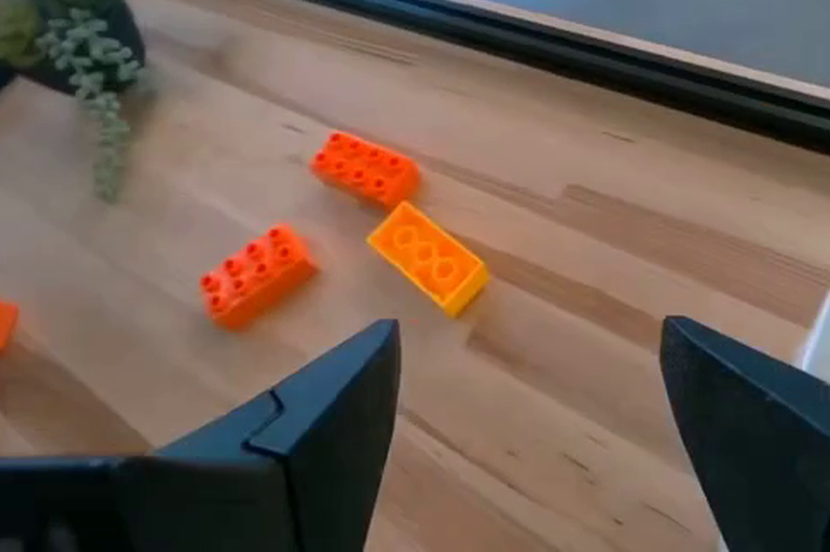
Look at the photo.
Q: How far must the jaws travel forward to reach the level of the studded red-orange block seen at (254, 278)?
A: approx. 20.2 centimetres
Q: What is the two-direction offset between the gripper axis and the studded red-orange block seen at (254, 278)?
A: 14.6 centimetres to the left and 7.8 centimetres down
